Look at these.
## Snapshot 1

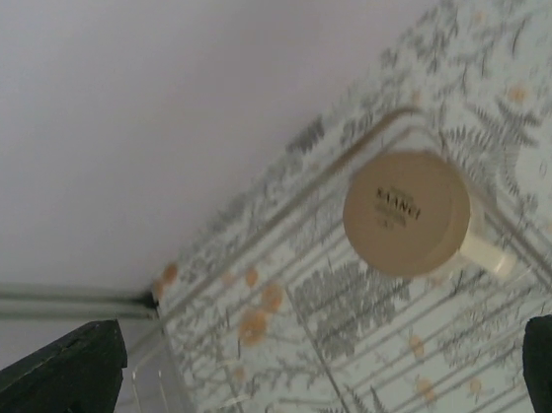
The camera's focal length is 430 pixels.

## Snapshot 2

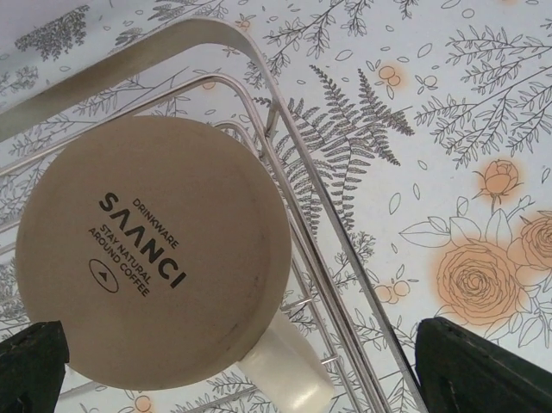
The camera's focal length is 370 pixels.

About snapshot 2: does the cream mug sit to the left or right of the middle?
Left
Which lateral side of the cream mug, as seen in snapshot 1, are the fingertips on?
Left
